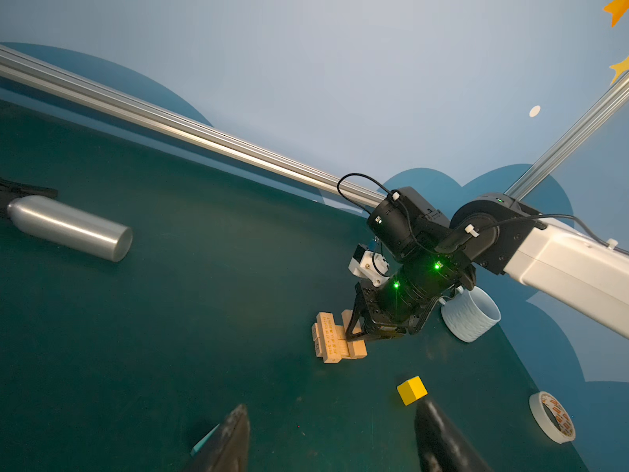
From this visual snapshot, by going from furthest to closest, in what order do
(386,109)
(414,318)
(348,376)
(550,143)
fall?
(550,143) > (386,109) > (348,376) > (414,318)

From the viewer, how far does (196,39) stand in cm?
50.9

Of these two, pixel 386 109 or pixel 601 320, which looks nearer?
pixel 601 320

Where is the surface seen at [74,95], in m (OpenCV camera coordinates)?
(-0.378, -0.206, 0.468)

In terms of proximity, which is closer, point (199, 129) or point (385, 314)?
point (385, 314)

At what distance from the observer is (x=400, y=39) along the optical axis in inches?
21.09

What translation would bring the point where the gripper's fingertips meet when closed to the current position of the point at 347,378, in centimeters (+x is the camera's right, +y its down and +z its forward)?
(4.7, 14.8, 30.3)

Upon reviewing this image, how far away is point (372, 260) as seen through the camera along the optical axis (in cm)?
40.0

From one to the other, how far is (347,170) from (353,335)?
430 millimetres

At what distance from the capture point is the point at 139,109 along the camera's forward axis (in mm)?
496

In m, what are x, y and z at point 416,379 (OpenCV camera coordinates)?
(0.169, 0.222, 0.408)

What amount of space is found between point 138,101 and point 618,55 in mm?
1007

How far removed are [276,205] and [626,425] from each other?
0.855 metres

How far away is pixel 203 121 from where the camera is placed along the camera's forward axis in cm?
58.3

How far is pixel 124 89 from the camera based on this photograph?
541mm

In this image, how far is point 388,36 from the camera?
0.530 metres

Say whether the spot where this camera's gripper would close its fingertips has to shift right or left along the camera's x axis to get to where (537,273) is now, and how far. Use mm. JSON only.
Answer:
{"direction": "right", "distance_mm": 187}

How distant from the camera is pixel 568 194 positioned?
0.674 meters

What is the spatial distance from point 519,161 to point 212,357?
35.06 inches

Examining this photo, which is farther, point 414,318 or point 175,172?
point 175,172

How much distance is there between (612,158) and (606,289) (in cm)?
69.2

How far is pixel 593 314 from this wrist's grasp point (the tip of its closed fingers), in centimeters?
24.2

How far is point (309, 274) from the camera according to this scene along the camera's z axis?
1.659 feet

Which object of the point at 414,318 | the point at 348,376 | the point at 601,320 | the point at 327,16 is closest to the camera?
the point at 601,320

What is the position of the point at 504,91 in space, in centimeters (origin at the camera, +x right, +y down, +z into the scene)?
(44.2, -30.9, 61.5)

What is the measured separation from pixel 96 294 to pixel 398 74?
62.7 centimetres

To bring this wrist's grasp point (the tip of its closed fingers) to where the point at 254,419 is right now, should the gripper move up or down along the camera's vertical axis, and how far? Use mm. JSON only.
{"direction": "down", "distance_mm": 147}
